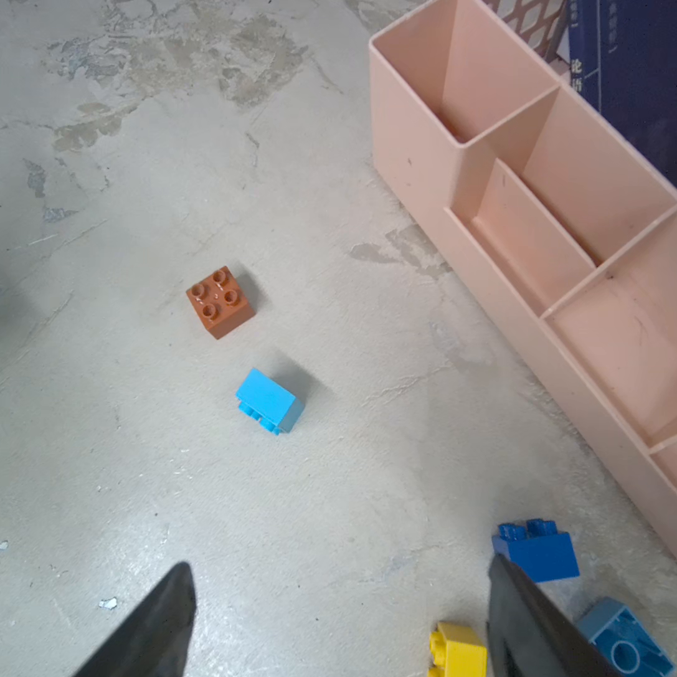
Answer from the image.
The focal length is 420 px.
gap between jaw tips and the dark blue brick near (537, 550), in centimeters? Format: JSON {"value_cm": 15.5}
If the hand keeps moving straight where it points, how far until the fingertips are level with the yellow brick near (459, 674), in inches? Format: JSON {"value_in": 2.1}
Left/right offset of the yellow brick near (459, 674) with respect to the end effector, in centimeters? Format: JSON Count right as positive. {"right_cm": 5.5}
